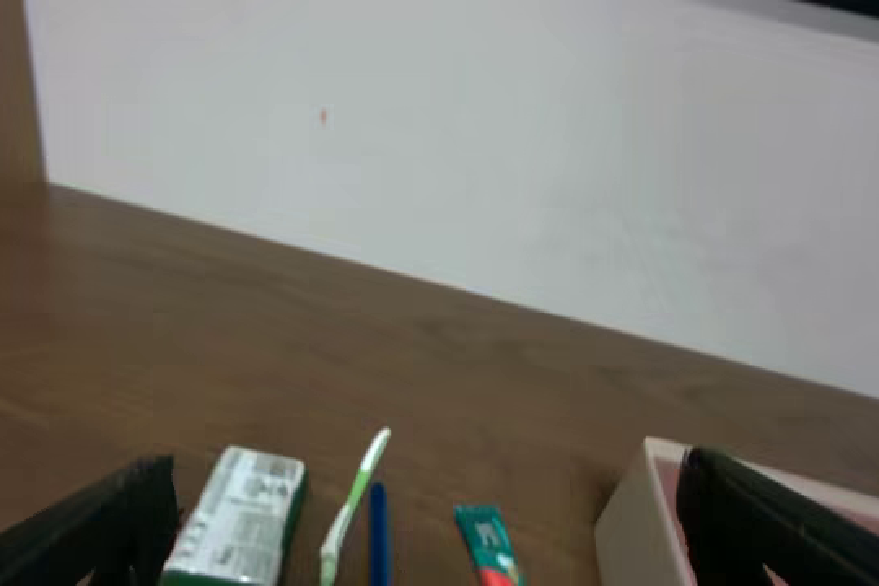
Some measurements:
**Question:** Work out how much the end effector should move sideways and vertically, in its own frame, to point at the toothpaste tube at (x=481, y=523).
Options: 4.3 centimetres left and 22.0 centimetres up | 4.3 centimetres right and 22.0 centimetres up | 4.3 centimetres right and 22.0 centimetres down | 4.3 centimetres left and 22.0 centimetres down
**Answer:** 4.3 centimetres right and 22.0 centimetres down

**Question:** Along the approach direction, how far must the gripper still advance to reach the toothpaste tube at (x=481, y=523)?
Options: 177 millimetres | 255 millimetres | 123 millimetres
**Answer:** 177 millimetres

